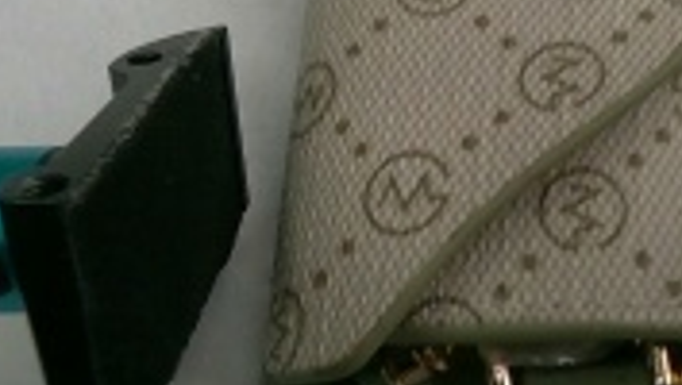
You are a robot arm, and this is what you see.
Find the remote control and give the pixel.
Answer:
not in frame
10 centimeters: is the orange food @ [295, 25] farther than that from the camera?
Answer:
not found
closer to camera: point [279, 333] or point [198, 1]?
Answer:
point [279, 333]
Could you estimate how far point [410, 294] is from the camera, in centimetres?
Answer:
roughly 7.4 centimeters
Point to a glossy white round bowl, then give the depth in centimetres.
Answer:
not visible
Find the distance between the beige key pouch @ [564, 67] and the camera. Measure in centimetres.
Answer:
roughly 7.7 centimeters
